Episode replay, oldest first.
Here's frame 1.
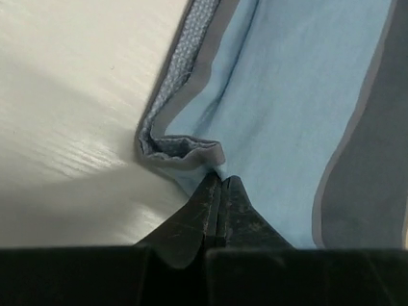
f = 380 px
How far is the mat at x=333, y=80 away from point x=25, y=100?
approximately 17.3 cm

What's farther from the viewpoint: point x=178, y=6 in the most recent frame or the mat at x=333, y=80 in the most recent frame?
the mat at x=333, y=80 in the most recent frame

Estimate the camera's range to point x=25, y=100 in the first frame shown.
approximately 13.7 cm

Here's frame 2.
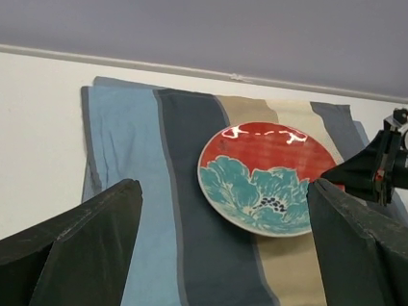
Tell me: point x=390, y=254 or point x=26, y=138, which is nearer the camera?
point x=390, y=254

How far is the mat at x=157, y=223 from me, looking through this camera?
approximately 49.2 cm

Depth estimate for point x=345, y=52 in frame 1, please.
approximately 23.6 cm

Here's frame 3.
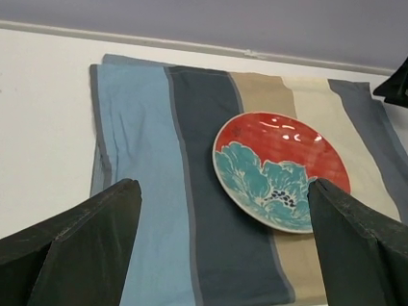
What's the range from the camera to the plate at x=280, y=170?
approximately 55.8 cm

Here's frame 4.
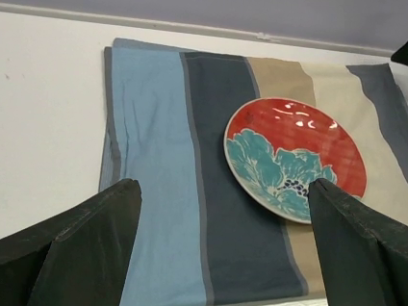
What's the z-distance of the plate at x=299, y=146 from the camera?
approximately 55.5 cm

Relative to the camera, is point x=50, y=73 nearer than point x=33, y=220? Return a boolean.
false

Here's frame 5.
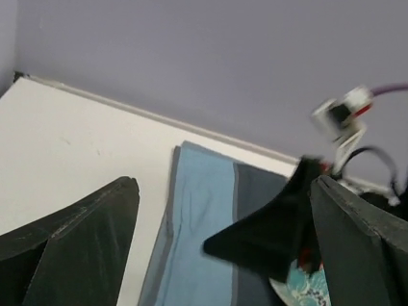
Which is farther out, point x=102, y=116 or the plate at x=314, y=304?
point x=102, y=116

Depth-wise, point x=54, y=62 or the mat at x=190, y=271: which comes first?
the mat at x=190, y=271

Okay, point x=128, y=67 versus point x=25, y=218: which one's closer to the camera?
point x=25, y=218

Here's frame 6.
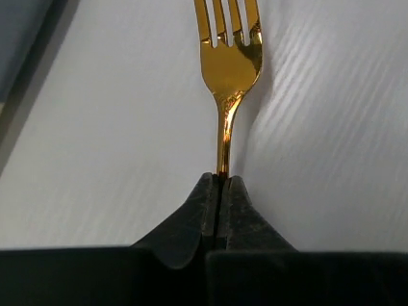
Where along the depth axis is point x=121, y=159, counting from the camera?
approximately 18.3 cm

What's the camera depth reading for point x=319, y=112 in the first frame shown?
approximately 22.3 cm

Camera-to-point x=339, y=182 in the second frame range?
approximately 53.9 cm

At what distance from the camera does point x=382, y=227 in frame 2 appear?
approximately 8.8 cm

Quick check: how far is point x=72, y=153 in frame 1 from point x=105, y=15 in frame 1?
approximately 5.7 cm

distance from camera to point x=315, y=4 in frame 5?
approximately 62.8 cm

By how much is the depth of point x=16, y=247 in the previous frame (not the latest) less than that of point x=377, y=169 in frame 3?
53.0 cm

